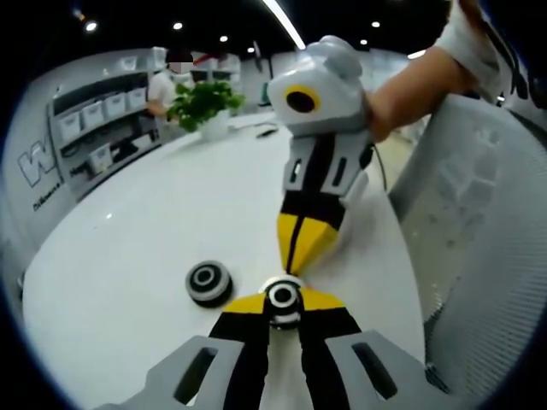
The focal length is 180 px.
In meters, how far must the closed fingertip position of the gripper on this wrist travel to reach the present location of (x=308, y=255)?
0.035

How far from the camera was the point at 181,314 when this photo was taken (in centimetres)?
12.6

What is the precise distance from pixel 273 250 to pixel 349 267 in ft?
0.253

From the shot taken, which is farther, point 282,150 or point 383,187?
point 282,150

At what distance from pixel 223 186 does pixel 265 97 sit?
73.41 inches

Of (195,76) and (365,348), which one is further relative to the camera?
(195,76)

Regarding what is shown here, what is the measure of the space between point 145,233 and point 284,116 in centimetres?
26.1

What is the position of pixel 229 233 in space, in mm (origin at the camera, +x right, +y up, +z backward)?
(-60, -28, -213)

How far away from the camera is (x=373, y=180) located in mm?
285

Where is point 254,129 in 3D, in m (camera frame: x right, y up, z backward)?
(-0.120, 0.393, -0.814)

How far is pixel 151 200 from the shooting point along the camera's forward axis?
326 mm

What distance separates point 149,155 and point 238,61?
4229 millimetres

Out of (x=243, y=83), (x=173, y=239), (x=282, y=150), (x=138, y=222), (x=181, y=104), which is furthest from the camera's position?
(x=243, y=83)

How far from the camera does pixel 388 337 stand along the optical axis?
9.2 cm

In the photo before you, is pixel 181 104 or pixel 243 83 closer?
pixel 181 104

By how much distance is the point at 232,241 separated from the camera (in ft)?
0.658

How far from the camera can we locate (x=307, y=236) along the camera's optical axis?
0.132 metres

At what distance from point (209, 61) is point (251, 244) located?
382.2 cm

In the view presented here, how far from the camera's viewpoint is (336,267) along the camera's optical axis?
15.7cm

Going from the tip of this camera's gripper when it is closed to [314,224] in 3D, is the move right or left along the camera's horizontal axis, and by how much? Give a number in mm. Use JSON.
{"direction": "right", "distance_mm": 22}

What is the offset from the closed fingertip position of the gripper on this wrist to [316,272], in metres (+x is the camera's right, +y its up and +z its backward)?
(0.031, 0.003, -0.040)

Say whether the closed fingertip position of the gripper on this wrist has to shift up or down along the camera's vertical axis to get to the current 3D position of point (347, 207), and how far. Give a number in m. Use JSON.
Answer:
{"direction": "up", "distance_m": 0.060}

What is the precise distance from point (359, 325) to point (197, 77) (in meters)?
3.909

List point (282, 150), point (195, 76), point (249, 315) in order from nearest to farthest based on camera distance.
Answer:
point (249, 315) → point (282, 150) → point (195, 76)

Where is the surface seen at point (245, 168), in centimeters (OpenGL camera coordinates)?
(-7.2, 9.0, -38.2)

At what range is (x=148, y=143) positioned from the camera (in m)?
1.938

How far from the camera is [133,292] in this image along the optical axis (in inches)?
5.55
